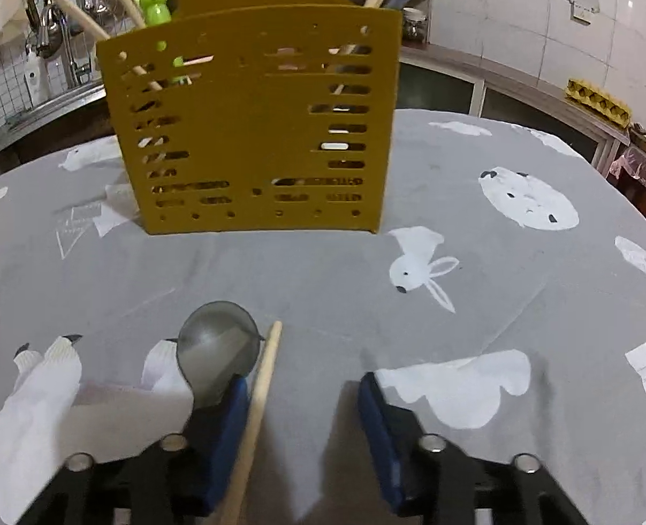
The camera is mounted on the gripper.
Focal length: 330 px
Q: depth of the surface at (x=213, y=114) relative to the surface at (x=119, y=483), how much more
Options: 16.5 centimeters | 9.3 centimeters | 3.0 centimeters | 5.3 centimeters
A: 9.3 centimeters
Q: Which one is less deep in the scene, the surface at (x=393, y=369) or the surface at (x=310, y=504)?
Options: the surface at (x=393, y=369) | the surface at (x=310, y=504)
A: the surface at (x=310, y=504)
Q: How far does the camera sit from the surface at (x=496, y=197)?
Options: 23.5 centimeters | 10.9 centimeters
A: 23.5 centimeters
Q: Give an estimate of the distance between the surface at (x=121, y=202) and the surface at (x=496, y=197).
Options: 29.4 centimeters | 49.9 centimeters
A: 29.4 centimeters
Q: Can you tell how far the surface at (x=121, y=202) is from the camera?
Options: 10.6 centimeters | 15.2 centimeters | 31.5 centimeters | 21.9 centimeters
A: 21.9 centimeters
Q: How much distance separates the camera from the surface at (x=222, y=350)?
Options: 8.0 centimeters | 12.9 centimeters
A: 12.9 centimeters
